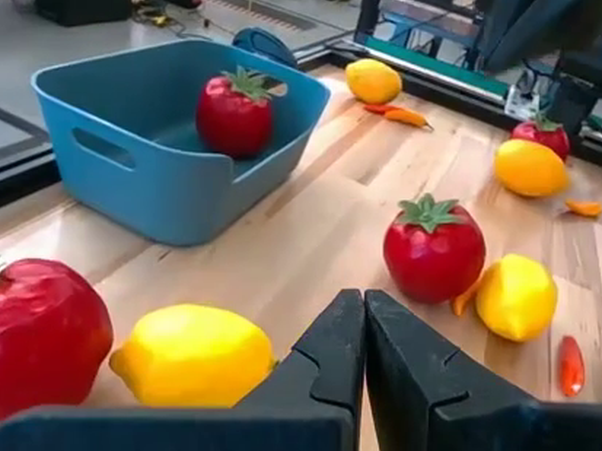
1. With two side-by-side cameras at this spot, which would have the smaller pixel offset between views: the big red fruit at pixel column 235, row 105 or the lemon at pixel column 193, row 359?
the big red fruit
2. If this image were a map with north pointing up, which of the tomato at pixel column 435, row 244 or the big red fruit at pixel column 235, row 105 would lie further north?
the big red fruit
3. To move the lemon at pixel column 193, row 359 toward the middle of the image, do I slide it right or left?
right
4. If this photo were printed on thin paper and viewed from the back against a light, which side would the tomato at pixel column 435, row 244 be on, right or left?
left
5. To focus on the big red fruit at pixel column 235, row 105 instead of the lemon at pixel column 193, row 359, should a photographer set the lens farther or nearer?
farther
6. If a divider were set up midway between the lemon at pixel column 193, row 359 and the tomato at pixel column 435, row 244, which compartment would the tomato at pixel column 435, row 244 end up in, from the camera's view: left or right?
right
